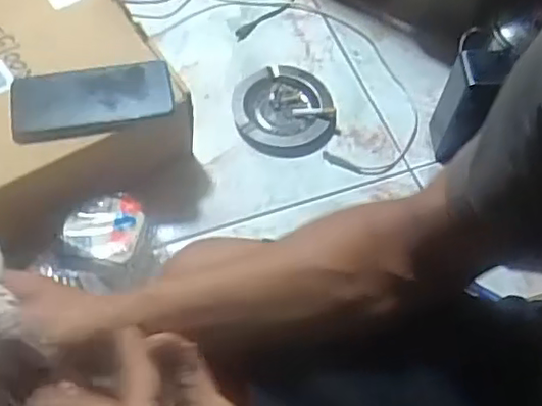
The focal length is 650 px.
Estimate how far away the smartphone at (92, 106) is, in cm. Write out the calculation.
Edge pixels: (10, 113), (173, 92)
True size across the line of sight ≈ 16.4 cm
Apparent size = √((173 − 10)² + (113 − 92)²) = 164 px
Depth = focal length × true size / apparent size = 650 × 16.4 / 164 = 65.0 cm
